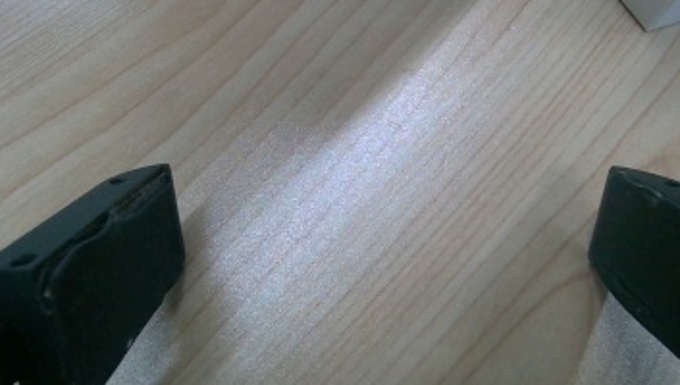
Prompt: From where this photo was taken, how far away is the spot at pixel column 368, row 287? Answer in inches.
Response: It's about 3.8 in away.

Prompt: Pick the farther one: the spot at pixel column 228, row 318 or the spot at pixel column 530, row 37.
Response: The spot at pixel column 530, row 37 is deeper.

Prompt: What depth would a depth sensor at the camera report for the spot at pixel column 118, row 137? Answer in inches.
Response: Roughly 4.4 in.

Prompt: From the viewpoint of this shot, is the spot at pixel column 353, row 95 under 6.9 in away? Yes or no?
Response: yes

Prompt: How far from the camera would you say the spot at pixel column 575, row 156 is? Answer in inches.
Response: Looks like 4.2 in.

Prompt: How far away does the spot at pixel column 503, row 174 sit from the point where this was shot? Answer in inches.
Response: I'd say 4.1 in.

